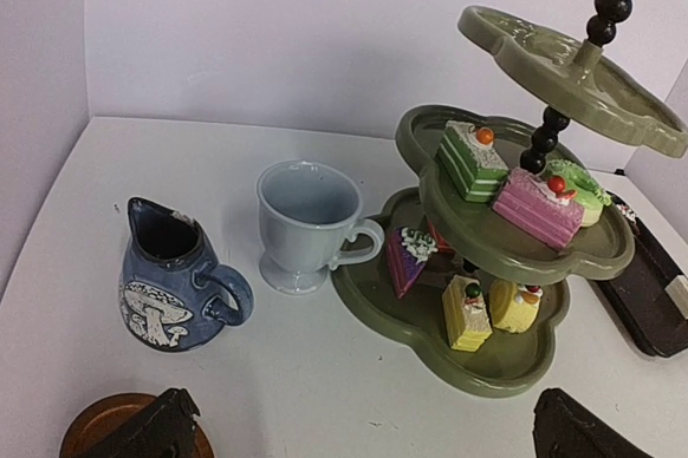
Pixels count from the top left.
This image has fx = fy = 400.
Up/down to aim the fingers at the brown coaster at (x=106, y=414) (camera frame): down
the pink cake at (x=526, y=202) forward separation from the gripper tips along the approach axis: 19.9 centimetres
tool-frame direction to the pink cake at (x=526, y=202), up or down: down
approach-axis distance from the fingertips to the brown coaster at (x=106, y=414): 6.9 centimetres
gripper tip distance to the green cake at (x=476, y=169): 22.3 centimetres
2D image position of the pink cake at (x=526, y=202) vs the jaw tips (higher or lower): higher
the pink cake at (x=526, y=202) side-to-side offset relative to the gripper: 12.0 centimetres right
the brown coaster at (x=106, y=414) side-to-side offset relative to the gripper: 17.7 centimetres left
